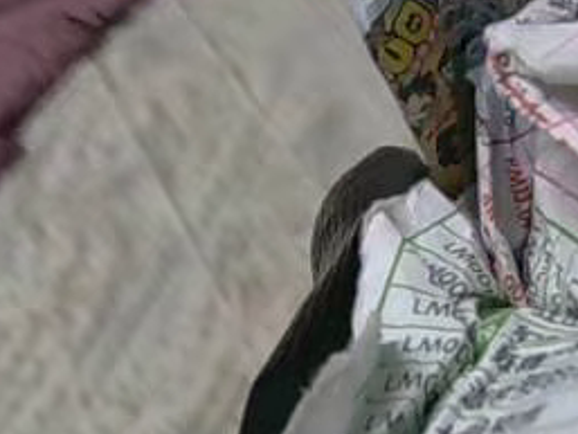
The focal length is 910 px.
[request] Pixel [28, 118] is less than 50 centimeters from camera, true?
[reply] No
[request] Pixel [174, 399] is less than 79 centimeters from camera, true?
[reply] Yes
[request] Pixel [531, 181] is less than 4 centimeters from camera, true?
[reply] No
